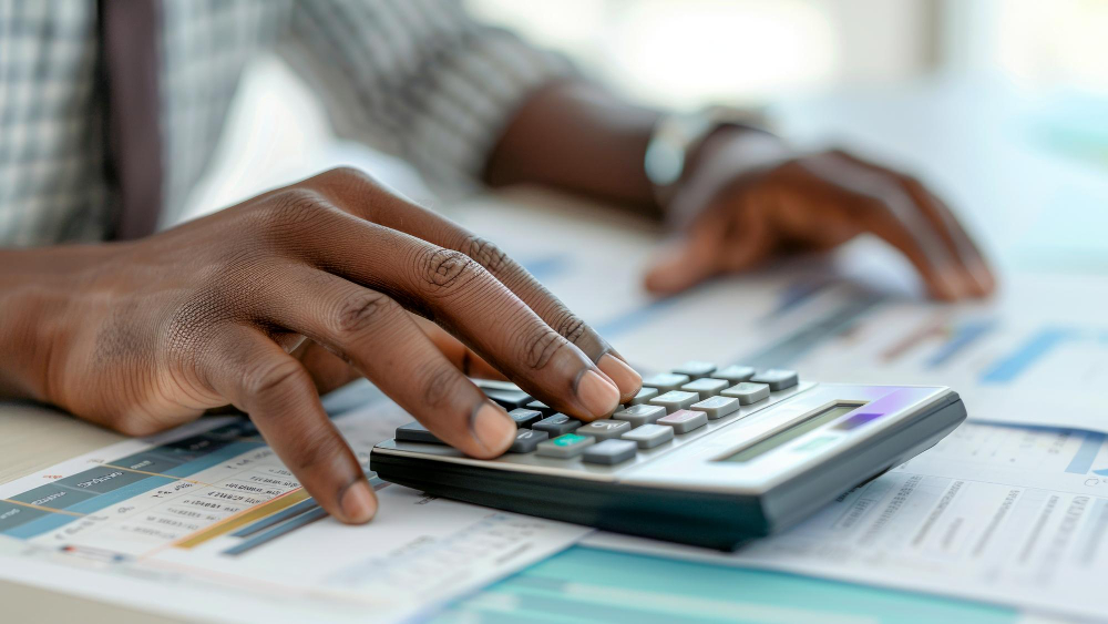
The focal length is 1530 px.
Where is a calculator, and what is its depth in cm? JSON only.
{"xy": [685, 454], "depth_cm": 36.0}
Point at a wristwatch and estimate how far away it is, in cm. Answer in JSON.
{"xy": [687, 142], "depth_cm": 74.9}
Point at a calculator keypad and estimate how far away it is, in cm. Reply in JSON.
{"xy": [635, 418], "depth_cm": 38.1}
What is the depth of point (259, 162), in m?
0.684
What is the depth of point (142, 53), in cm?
54.5
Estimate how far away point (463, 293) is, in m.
0.398
